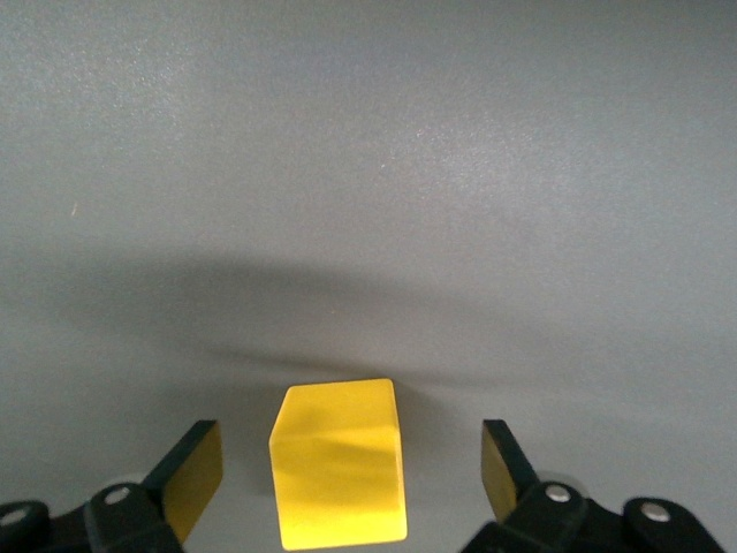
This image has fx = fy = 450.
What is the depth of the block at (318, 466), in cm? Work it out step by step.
Real size ≈ 4.8 cm
Opposite edges: (272, 470), (402, 459)
Size in the image = √((402 - 272)² + (470 - 459)²) = 130 px
Distance = focal length × real size / size in the image = 450 × 4.8 / 130 = 16.6 cm
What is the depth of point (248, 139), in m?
0.195
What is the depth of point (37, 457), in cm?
21.4
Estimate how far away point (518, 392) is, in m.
0.218
